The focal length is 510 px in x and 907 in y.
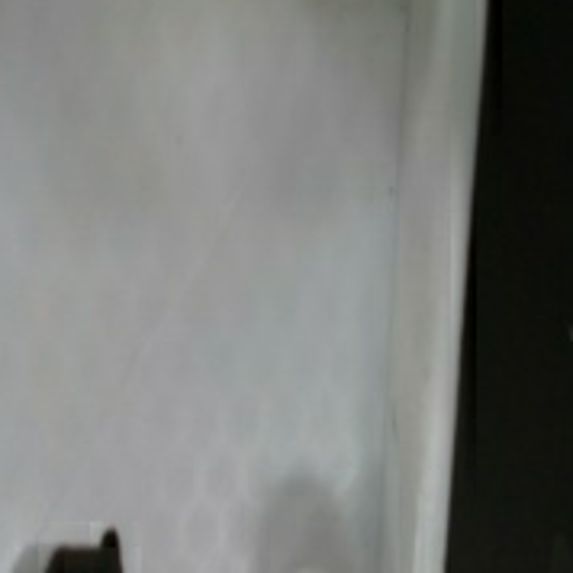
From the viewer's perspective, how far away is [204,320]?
128mm

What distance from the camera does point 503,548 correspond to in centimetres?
14.5

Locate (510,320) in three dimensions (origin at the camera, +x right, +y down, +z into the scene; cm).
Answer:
(5.9, 0.5, 13.2)

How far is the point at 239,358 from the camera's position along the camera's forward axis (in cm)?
13.0

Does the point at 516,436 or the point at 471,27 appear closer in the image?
the point at 471,27

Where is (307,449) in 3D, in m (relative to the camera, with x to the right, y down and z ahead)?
(0.006, 0.025, 0.135)

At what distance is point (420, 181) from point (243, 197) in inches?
1.71

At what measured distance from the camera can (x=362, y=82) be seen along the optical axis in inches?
4.74

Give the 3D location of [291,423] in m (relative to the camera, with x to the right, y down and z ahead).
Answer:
(0.001, 0.020, 0.134)

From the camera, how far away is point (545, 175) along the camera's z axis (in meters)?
0.126

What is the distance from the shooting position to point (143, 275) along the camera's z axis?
0.125m

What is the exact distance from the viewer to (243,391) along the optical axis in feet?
0.431

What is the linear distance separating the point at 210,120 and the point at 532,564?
115mm

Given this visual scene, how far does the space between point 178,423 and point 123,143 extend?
0.136 ft

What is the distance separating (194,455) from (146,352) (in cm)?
2.0

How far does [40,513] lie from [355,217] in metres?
0.092

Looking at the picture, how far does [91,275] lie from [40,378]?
0.020 m

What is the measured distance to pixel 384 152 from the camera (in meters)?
0.123

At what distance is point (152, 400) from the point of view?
0.426 feet
